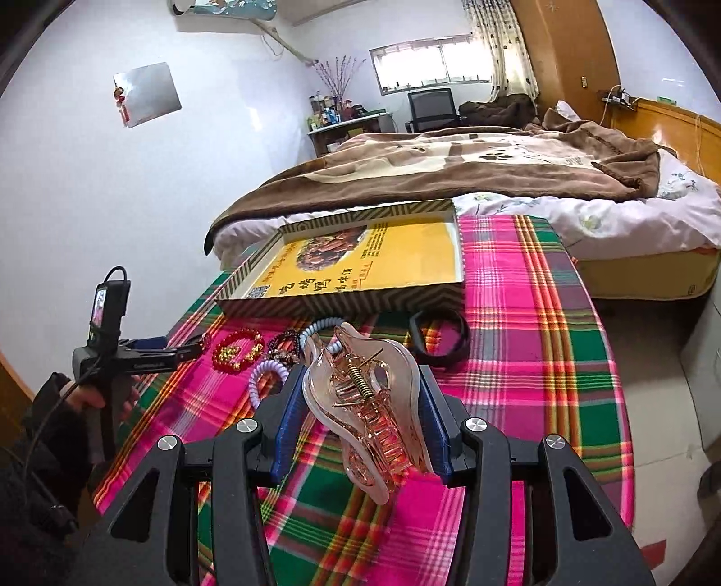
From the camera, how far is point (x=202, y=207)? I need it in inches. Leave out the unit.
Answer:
55.7
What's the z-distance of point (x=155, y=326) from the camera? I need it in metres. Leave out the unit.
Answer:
1.178
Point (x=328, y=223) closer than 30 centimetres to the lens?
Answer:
no
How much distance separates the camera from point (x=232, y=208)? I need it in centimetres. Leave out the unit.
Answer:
87.6
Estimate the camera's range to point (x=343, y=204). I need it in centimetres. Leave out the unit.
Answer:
74.2
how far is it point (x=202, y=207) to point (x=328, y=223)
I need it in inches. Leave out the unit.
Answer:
53.2
